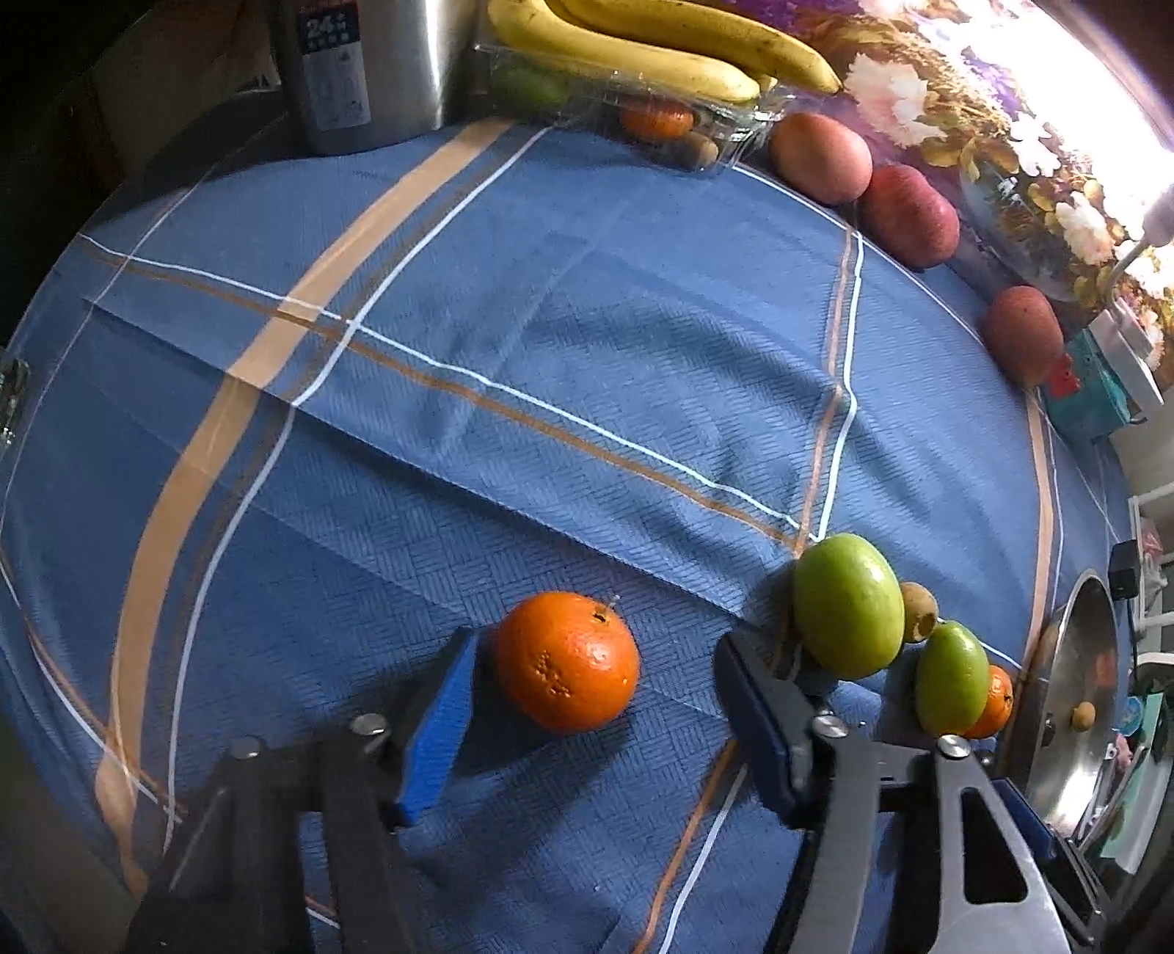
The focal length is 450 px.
Q1. For a two-finger grasp, how wide is the tangerine seen at (564, 650) (centimetres)? A rough figure will do. Reply in plain English.
A1. Width-wise, the tangerine seen at (564, 650) comes in at 4 cm.

Q2. Which one is less deep in the scene, the tangerine seen at (564, 650) or the blue bedspread seen at (336, 409)? Reply in plain English.
A2. Of the tangerine seen at (564, 650) and the blue bedspread seen at (336, 409), the camera is closer to the tangerine.

